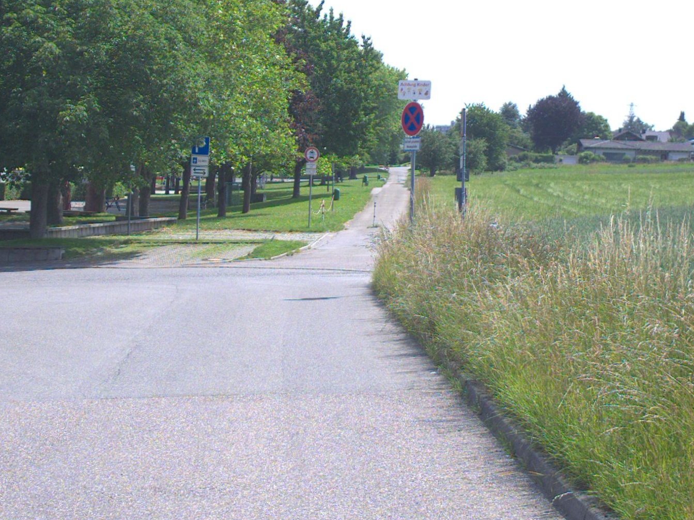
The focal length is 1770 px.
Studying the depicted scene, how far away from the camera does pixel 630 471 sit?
333 inches

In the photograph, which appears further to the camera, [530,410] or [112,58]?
[112,58]

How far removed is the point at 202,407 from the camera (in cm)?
1425

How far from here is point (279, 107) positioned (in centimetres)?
7622

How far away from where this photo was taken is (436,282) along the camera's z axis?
20.6 metres

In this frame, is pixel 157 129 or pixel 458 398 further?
pixel 157 129

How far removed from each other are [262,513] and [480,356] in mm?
6343

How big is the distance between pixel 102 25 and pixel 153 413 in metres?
37.9

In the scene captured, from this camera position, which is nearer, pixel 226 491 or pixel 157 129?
pixel 226 491

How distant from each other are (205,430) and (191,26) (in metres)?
41.3

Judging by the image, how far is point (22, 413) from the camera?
14.2 m

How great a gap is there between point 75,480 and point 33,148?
134 ft

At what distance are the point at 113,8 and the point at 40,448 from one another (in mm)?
39842

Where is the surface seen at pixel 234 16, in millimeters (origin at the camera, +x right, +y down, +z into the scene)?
(-4165, -8954, 65465)

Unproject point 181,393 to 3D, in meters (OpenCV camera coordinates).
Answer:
(-1.45, 1.16, 15.39)

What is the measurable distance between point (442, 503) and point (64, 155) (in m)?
43.2

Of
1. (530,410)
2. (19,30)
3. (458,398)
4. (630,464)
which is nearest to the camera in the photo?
(630,464)

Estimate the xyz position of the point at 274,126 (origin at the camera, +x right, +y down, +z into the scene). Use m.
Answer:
(-3.01, -5.45, 72.77)

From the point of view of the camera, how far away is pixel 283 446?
11806 mm

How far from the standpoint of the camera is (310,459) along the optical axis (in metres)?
11.2

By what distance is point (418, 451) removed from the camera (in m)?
11.7

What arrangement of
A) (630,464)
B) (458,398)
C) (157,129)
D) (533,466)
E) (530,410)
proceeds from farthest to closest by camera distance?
(157,129)
(458,398)
(530,410)
(533,466)
(630,464)

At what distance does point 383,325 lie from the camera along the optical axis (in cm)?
2323
